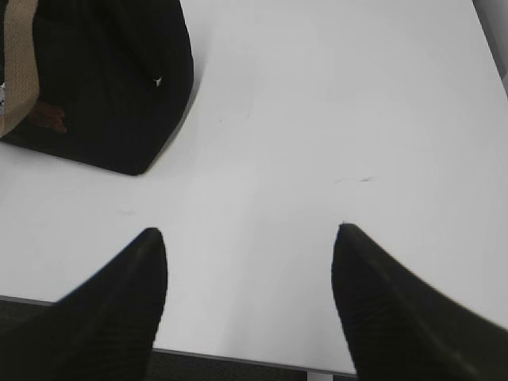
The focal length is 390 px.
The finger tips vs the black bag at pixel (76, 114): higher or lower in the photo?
lower
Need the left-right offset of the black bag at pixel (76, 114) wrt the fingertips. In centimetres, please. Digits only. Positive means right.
-14.7
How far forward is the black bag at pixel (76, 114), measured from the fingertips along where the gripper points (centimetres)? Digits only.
23.5
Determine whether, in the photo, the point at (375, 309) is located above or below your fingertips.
below
